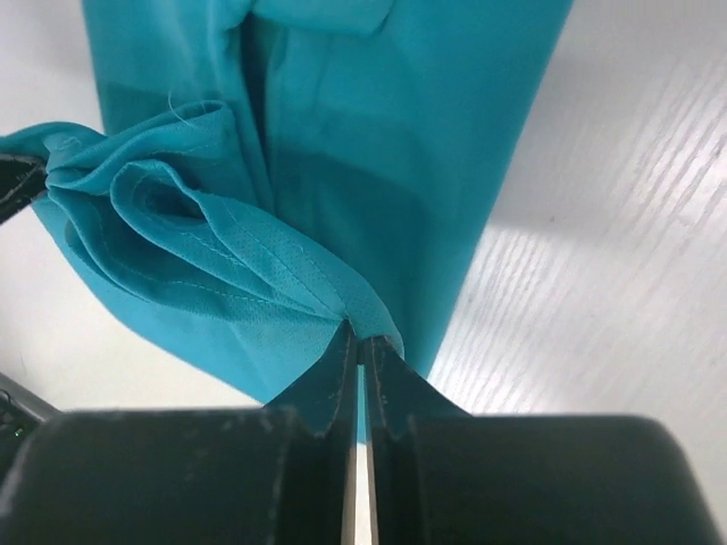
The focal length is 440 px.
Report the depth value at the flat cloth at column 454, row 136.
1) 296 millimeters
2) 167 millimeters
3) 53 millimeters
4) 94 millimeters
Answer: 2
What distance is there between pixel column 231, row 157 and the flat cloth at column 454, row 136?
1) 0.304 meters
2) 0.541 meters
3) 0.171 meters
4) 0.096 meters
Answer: 4
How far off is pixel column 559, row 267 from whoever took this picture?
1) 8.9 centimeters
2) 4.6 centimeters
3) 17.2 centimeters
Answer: 3
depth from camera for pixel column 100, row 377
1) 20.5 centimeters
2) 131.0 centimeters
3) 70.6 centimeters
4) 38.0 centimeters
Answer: 4
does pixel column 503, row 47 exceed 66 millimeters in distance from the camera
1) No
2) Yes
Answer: 2
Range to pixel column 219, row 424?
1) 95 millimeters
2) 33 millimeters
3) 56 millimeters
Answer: 2
